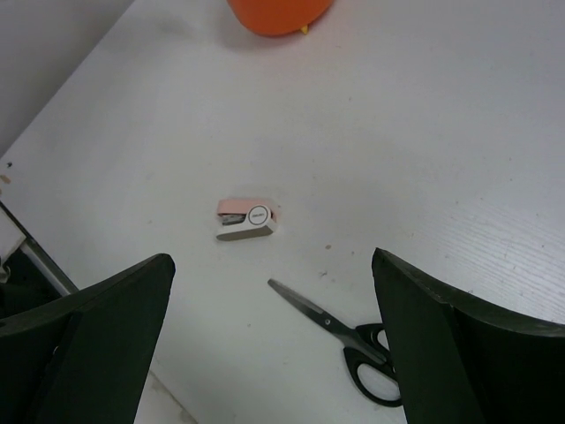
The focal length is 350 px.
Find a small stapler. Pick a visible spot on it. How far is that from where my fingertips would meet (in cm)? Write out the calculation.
Where the fingertips would meet: pixel (272, 259), depth ≈ 14.9 cm
Small stapler: pixel (248, 218), depth ≈ 35.2 cm
Forward = object depth − fingertip depth = 35.2 − 14.9 = 20.3 cm
Right of the fingertips ≈ -3.1 cm
Down from the fingertips ≈ -1.5 cm
Straight-line distance = √(forward² + right² + down²) = √(20.3² + (-3.1)² + (-1.5)²) = 20.6 cm
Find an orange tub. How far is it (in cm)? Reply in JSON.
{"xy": [263, 17], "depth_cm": 41.6}
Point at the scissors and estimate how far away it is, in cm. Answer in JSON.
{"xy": [364, 349], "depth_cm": 29.9}
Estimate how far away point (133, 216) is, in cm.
43.0
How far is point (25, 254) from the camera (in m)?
0.463
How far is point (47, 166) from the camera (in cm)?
51.2
